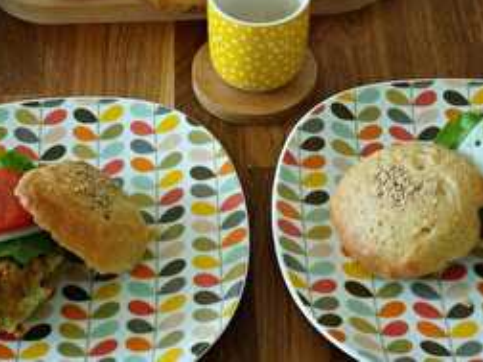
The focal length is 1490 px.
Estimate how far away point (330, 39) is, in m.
1.00
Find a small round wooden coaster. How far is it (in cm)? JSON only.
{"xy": [250, 100], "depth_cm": 93.8}
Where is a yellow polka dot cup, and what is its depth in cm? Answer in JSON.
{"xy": [257, 23], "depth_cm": 90.3}
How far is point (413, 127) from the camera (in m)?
0.91
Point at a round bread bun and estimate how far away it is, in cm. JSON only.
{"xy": [409, 209], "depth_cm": 82.4}
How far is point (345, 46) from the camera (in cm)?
99.1
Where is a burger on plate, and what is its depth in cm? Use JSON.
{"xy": [18, 236], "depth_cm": 81.5}
